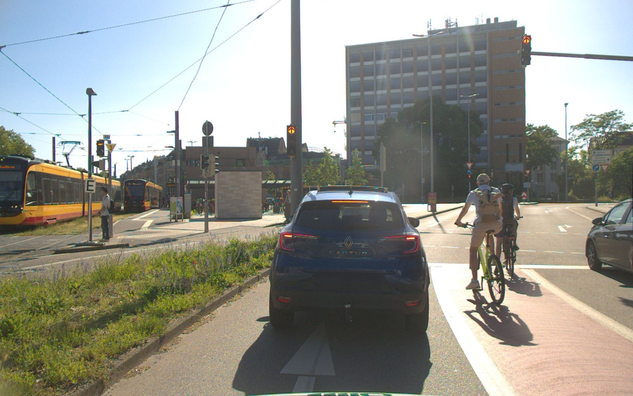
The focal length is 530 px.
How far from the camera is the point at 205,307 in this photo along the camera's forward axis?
6.68 m

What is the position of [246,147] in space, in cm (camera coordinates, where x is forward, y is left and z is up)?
(7089, 1003, 608)

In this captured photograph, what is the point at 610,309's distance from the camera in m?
7.24

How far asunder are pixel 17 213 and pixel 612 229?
2389 centimetres

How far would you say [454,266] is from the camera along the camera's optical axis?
11352 millimetres

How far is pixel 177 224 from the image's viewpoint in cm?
2636

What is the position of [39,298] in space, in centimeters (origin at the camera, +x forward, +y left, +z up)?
(639, 339, -119)

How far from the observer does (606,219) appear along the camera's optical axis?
10730 millimetres

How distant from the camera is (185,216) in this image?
32500 mm

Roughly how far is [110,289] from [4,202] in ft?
67.8

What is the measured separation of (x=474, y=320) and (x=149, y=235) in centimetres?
1691

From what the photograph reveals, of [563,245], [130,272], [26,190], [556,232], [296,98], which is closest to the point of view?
[130,272]

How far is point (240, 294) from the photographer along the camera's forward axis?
7.93 m

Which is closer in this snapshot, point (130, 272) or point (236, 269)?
point (130, 272)

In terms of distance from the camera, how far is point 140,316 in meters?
5.96

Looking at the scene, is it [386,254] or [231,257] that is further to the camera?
[231,257]

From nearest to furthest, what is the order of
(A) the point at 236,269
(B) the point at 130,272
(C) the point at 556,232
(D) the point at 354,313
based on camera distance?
(D) the point at 354,313
(B) the point at 130,272
(A) the point at 236,269
(C) the point at 556,232

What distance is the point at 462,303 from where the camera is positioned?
7.57 metres

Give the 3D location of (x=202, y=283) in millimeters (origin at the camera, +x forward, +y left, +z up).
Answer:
(8021, 1790, -1275)

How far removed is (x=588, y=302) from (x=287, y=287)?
15.6 ft

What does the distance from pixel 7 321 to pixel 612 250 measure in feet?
33.4

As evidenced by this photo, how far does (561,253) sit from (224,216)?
74.0 feet

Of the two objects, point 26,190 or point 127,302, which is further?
point 26,190
